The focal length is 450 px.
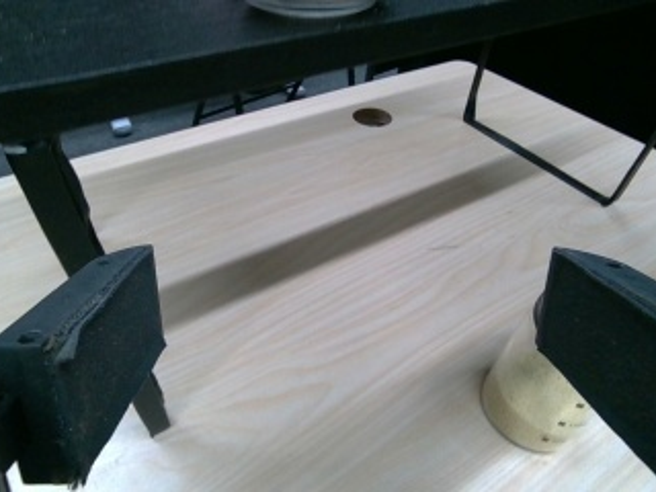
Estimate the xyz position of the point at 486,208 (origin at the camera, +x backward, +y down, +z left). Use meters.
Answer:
(-0.444, -0.037, -0.156)

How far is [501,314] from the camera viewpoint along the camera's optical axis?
0.350m

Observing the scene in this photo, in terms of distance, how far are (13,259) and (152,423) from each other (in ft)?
0.698

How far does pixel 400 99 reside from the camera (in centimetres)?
60.5

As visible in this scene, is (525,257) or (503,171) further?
(503,171)

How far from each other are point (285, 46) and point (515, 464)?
0.863 feet

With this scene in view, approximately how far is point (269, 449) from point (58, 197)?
0.192m

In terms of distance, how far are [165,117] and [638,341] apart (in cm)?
193.4

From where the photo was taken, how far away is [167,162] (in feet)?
1.537

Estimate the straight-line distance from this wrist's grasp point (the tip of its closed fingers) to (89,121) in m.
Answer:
0.092

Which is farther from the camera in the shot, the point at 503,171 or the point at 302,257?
the point at 503,171

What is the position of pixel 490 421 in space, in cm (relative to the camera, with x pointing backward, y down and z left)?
(-28.4, 11.1, -10.2)

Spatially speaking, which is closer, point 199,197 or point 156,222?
point 156,222

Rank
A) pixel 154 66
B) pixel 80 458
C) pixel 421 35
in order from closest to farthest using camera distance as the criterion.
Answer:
pixel 80 458, pixel 154 66, pixel 421 35

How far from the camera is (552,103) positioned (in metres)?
0.621

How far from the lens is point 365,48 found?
17.2 cm

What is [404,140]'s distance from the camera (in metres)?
0.527

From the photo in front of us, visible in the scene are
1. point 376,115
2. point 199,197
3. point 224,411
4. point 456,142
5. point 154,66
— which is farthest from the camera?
point 376,115

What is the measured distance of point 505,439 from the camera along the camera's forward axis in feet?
0.915

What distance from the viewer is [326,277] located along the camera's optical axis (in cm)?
36.5

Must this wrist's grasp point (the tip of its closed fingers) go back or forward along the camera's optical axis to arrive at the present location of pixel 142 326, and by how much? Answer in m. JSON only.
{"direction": "back", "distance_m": 0.029}

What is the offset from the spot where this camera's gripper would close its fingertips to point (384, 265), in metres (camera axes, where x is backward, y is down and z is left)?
(-0.265, 0.009, -0.042)

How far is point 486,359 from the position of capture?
12.56 inches

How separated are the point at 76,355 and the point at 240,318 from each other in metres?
0.271

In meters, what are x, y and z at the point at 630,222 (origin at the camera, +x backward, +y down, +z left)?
(-0.442, -0.023, -0.293)

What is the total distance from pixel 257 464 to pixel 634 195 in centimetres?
45.7

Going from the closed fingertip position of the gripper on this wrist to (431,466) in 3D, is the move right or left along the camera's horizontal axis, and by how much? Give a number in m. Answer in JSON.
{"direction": "right", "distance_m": 0.056}
